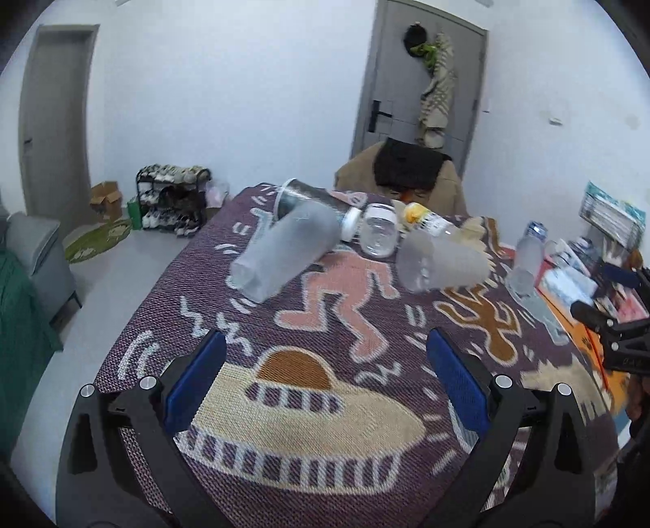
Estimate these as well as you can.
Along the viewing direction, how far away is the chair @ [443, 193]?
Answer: ~0.880 m.
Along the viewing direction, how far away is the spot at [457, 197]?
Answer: ~0.858 m.
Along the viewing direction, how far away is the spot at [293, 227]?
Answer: ~0.318 m.
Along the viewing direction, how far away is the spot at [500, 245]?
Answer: ~0.570 m.
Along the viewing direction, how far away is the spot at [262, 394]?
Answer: ~0.186 m.
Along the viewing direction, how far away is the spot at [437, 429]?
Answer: ~0.169 m.
